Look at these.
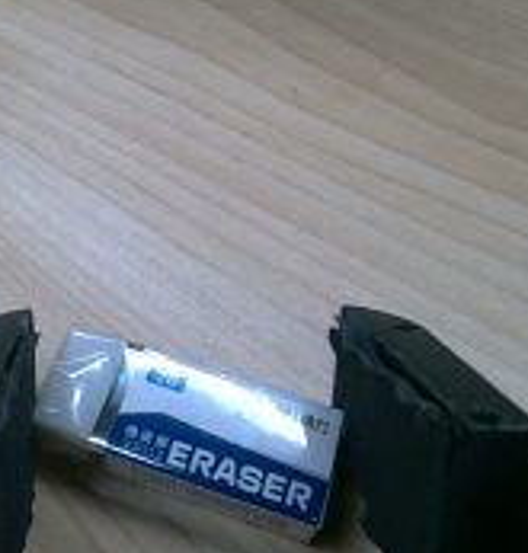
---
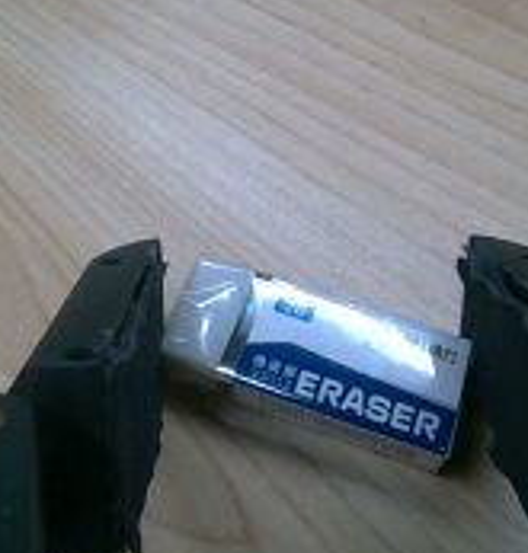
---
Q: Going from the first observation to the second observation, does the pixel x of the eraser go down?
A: no
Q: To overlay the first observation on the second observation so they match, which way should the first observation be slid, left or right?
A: right
